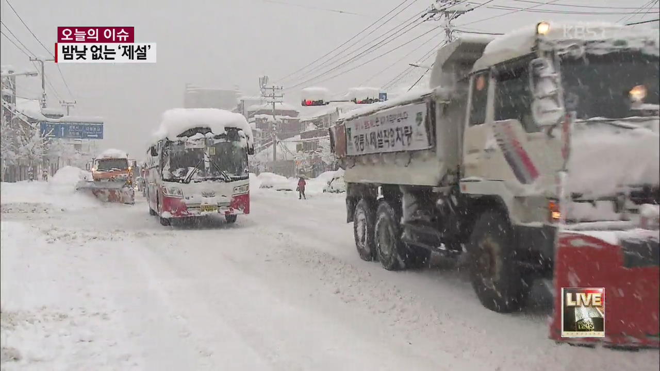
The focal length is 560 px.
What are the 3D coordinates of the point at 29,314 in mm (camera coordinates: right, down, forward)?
(-1450, 623, 2680)

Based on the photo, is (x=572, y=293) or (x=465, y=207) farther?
(x=465, y=207)

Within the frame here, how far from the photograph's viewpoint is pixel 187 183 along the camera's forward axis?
44.4 ft

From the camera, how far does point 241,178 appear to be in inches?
559

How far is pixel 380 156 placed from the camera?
8680 millimetres

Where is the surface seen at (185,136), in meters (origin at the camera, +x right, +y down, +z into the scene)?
(-3.11, -1.05, 11.95)

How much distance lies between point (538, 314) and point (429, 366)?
1.92 metres

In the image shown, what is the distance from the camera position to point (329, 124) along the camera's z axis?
11703 mm

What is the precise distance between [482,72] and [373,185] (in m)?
3.75

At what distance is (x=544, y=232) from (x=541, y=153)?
0.69 meters

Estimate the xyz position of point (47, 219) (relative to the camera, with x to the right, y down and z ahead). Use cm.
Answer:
(-752, 90, 1480)

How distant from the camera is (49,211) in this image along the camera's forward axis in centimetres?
1300

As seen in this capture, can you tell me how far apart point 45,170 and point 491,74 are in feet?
14.2

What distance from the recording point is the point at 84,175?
11.8 metres

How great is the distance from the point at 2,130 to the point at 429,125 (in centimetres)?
570

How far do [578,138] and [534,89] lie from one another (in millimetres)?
991

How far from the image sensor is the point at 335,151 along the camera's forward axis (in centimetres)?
1107

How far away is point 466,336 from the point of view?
5.18 m

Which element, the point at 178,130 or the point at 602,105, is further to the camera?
the point at 178,130

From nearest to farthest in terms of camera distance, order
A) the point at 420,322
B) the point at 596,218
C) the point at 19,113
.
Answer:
the point at 19,113, the point at 596,218, the point at 420,322

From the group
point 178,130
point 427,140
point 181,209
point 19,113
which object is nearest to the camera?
point 19,113

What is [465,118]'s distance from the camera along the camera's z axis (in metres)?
6.45

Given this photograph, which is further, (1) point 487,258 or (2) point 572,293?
(1) point 487,258
